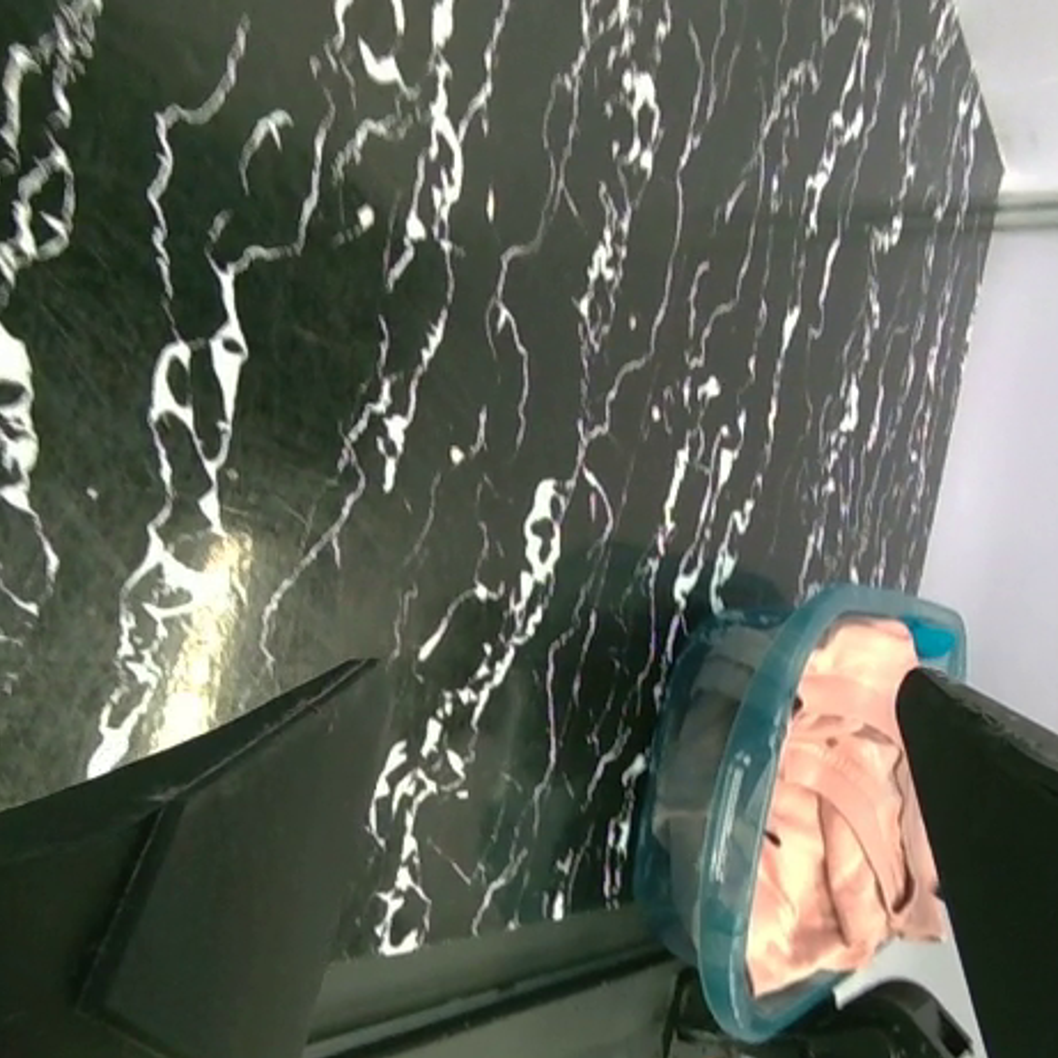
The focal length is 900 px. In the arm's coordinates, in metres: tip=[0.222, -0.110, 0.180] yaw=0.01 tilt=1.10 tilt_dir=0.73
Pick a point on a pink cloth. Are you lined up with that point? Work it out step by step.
Pink cloth: pixel (848, 873)
Going straight down, the gripper lands at: (119, 539)
Error right in the image ≈ 0.350 m
Error up in the image ≈ -0.258 m
Image right, in the arm's axes = (cos(yaw), sin(yaw)) = (cos(0.01), sin(0.01)) = (1.000, 0.010)
Image up, in the arm's axes = (-sin(yaw), cos(yaw)) = (-0.010, 1.000)
Move = error right · image right + error up · image up = 0.350 · (1.000, 0.010) + (-0.258) · (-0.010, 1.000) = (0.353, -0.255) m
Target = tip + move = (0.222, -0.110) + (0.353, -0.255) = (0.575, -0.365) m
Distance to move = √(0.353² + (-0.255)²) = 0.435 m
Lined up (within 0.02 m)? 0.435 ≥ 0.02, so no
